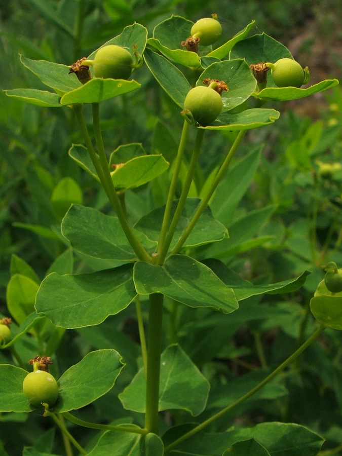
The camera sees the green leaf at (250, 288) at a depth of 118 mm.
The direct distance between the green leaf at (250, 288) and the oval green leaf at (185, 283) works out to 10 mm.
